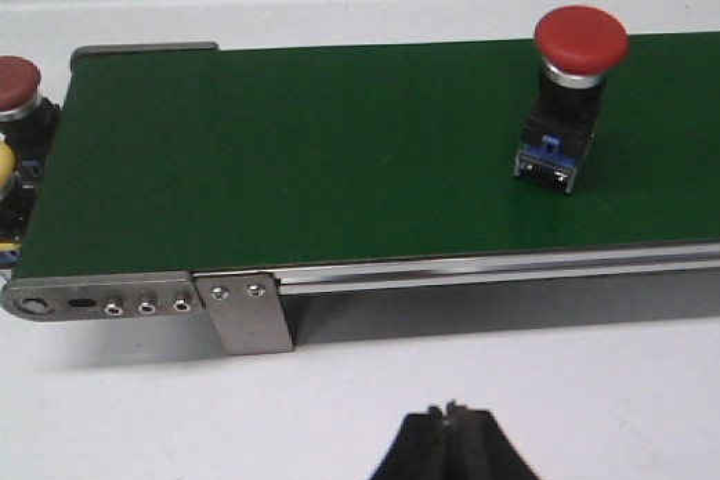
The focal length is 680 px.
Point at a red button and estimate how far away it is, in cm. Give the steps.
Position in the image: (582, 40)
Edges: (535, 40), (628, 40)
Apparent span = 628 - 535 = 93 px
Physical span ≈ 3.7 cm
Depth = focal length * physical span / apparent span = 680 * 3.7 / 93 = 27.1 cm
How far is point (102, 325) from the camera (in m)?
0.357
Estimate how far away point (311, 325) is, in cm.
36.3
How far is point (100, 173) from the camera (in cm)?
32.4
